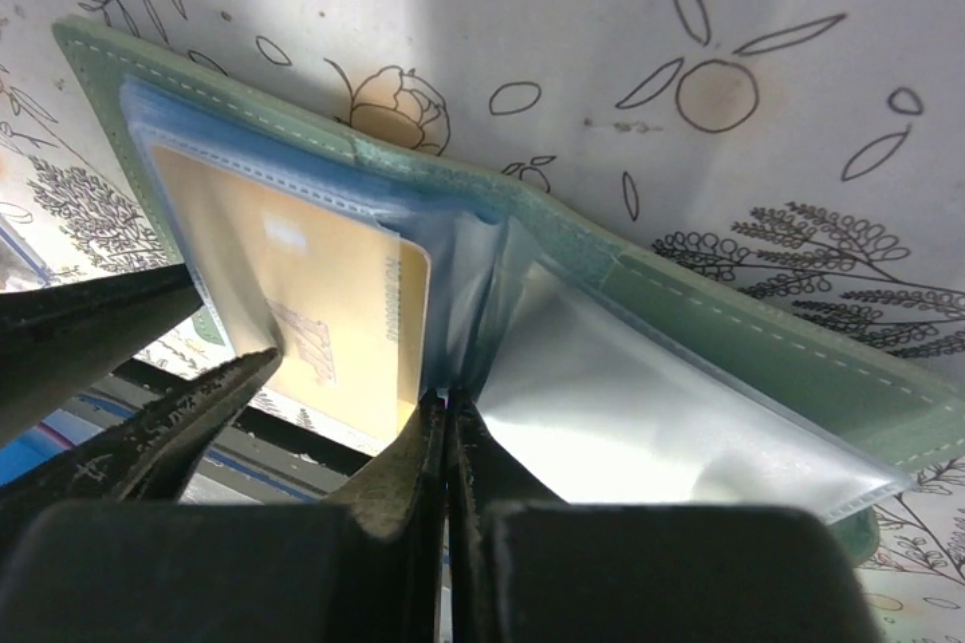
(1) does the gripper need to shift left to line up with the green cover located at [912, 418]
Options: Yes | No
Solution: No
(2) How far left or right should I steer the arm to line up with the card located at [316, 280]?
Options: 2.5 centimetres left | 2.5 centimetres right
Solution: 2.5 centimetres left
